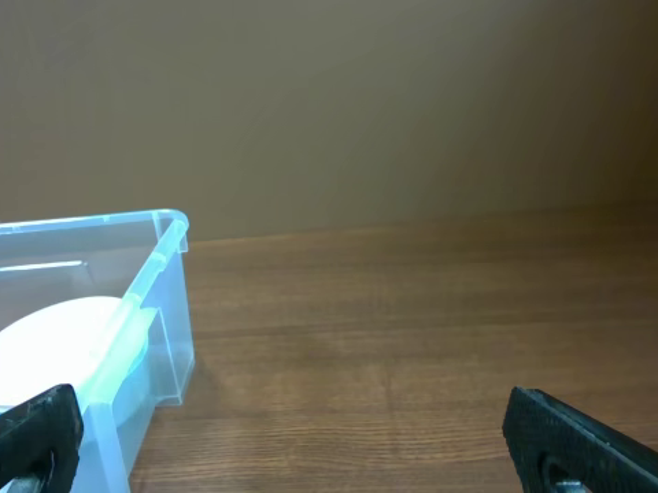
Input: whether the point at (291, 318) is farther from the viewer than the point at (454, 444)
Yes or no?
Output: Yes
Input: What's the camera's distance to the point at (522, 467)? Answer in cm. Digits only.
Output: 9.2
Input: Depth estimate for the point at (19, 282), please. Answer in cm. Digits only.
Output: 37.8
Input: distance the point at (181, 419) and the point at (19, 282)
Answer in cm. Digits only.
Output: 19.5
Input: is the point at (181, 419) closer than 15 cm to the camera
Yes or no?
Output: No
